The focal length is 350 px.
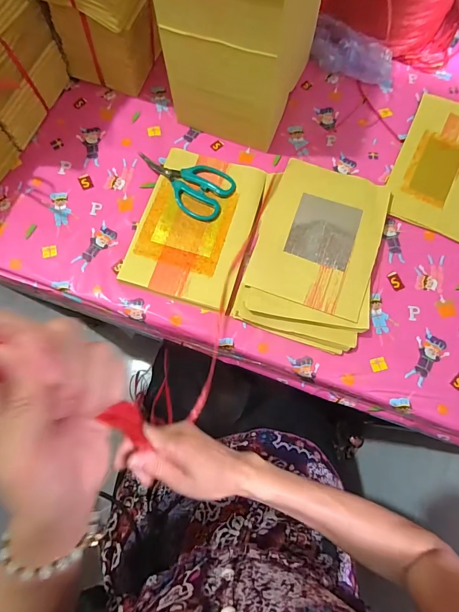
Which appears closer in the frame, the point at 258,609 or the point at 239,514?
the point at 258,609

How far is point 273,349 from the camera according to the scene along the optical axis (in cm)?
47.7

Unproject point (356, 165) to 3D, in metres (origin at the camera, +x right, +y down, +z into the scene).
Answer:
(0.207, -0.229, 0.568)

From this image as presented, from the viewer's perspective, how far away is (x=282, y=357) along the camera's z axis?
1.557ft

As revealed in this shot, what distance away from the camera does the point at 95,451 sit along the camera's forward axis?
0.207m

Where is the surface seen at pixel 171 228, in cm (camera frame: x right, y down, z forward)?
(-8.7, -11.4, 51.2)

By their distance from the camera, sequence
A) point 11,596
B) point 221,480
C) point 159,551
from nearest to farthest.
point 11,596, point 221,480, point 159,551

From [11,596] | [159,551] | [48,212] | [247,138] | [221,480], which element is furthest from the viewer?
[247,138]

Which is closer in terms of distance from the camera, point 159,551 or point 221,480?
point 221,480

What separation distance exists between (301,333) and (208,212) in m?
0.225

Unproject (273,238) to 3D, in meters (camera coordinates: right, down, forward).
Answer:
(0.061, -0.094, 0.487)

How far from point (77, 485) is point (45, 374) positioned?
71mm

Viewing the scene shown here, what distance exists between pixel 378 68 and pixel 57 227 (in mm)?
589

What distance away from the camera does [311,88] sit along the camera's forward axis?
60.6 cm

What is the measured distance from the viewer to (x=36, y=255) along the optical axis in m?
0.511

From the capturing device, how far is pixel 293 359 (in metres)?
0.473

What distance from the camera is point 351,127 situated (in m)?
0.586

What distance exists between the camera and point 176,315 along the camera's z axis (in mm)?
488

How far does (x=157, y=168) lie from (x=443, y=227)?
45.0 cm

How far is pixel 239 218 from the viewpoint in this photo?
51.7cm

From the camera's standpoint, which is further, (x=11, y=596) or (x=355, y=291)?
(x=355, y=291)

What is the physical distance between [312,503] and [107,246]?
428 mm

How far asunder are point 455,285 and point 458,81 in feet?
1.290
